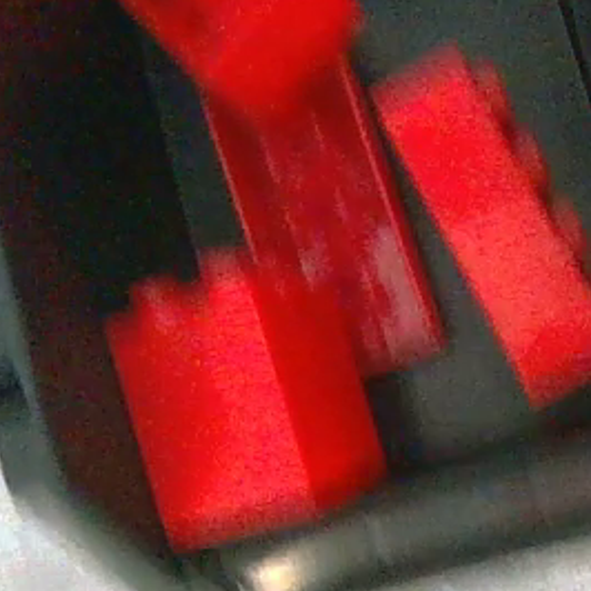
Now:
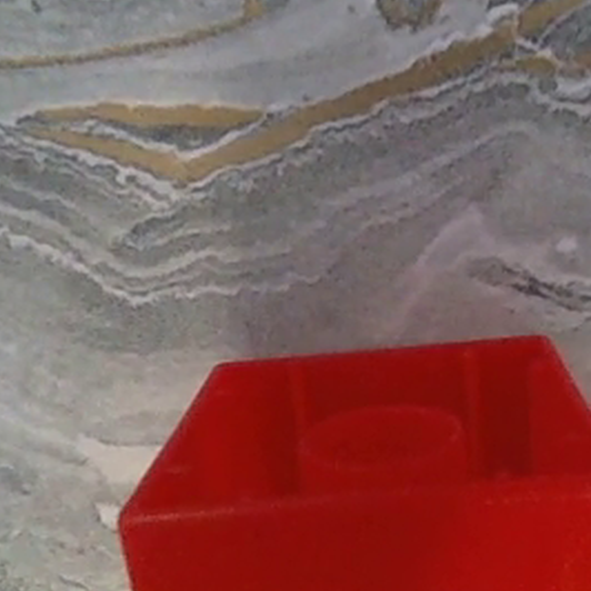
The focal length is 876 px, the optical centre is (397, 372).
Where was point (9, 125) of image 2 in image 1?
out of view
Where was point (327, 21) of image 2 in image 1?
out of view
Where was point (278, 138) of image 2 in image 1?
out of view
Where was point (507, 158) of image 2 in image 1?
out of view
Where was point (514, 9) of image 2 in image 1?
out of view
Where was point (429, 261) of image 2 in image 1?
out of view
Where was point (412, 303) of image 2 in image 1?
out of view
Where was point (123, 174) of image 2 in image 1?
out of view
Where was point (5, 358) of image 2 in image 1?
out of view
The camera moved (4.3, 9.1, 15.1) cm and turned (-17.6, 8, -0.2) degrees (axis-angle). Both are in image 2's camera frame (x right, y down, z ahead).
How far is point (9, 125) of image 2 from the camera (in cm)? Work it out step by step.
Same point in image 1: out of view, so can't triangulate
Estimated depth ≈ 7.9 cm
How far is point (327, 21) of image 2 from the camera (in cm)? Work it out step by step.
Same point in image 1: out of view, so can't triangulate
Estimated depth ≈ 7.5 cm
